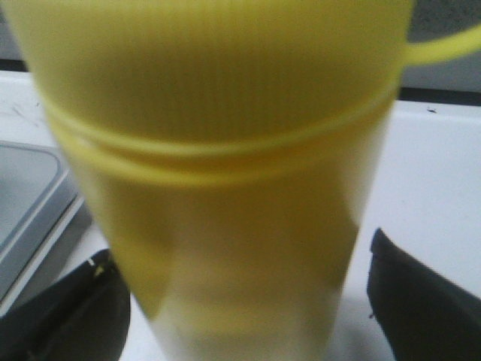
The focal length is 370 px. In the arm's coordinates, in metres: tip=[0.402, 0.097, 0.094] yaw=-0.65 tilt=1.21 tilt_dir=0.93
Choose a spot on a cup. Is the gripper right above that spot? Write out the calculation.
Cup: at (216, 124)
Spot straight below the gripper: (247, 273)
Offset right in the image: about -0.007 m
Offset up in the image: about 0.026 m
Image right, in the arm's axes = (cos(yaw), sin(yaw)) = (cos(-0.65), sin(-0.65)) = (0.796, -0.605)
Image up, in the arm's axes = (-sin(yaw), cos(yaw)) = (0.605, 0.796)
Move = offset right * image right + offset up * image up = -0.007 * (0.796, -0.605) + 0.026 * (0.605, 0.796) = (0.010, 0.025) m
Goal = tip + move = (0.402, 0.097) + (0.010, 0.025) = (0.412, 0.122) m
Length of the move = sqrt(0.010^2 + 0.025^2) = 0.027 m
Lined up (within 0.02 m)? 0.027 >= 0.02, so no
